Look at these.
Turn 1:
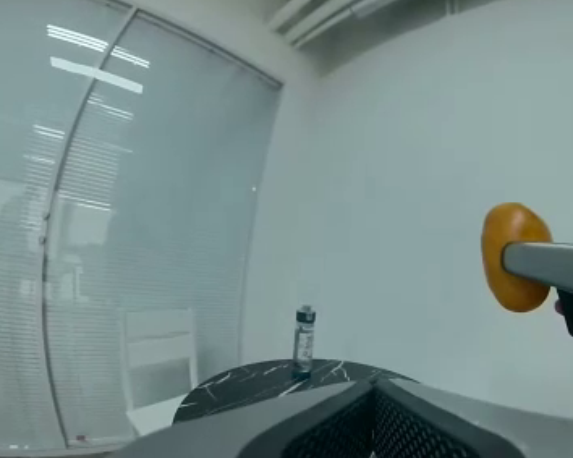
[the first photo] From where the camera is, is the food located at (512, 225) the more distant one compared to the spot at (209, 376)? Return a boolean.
false
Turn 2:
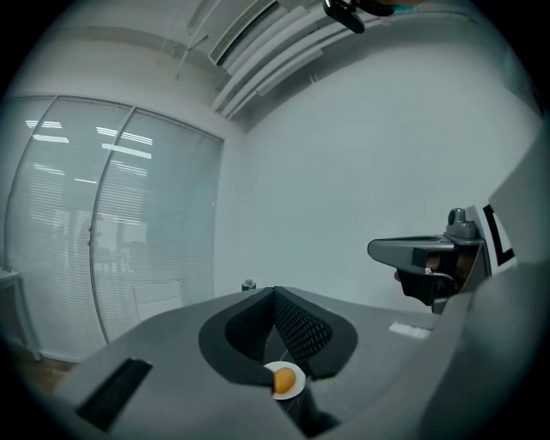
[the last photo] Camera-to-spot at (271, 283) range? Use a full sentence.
Looking through the camera, the spot at (271, 283) is about 98.1cm away.
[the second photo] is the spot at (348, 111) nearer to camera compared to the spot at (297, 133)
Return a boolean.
true
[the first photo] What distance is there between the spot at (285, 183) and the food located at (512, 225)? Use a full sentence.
As the crow flies, the spot at (285, 183) to the food located at (512, 225) is 166.5cm.
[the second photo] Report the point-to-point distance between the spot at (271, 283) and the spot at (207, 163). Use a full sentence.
Going straight from the spot at (271, 283) to the spot at (207, 163) covers 138.8cm.
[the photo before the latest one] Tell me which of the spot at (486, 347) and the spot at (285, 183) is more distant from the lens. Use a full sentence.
Of the spot at (486, 347) and the spot at (285, 183), the more distant from the viewpoint is the spot at (285, 183).
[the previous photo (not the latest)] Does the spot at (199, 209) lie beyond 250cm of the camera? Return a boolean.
false
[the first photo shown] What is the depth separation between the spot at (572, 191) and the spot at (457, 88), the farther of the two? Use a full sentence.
The extra depth of the spot at (457, 88) over the spot at (572, 191) is 46.2cm.
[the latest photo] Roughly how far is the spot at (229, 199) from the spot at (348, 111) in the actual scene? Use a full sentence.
The real-world distance between the spot at (229, 199) and the spot at (348, 111) is approximately 137.4cm.
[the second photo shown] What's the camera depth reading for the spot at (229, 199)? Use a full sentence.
Along the camera's viewing axis, the spot at (229, 199) is 140.4cm out.
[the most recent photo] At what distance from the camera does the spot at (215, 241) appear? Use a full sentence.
The distance from the camera to the spot at (215, 241) is 124.0cm.
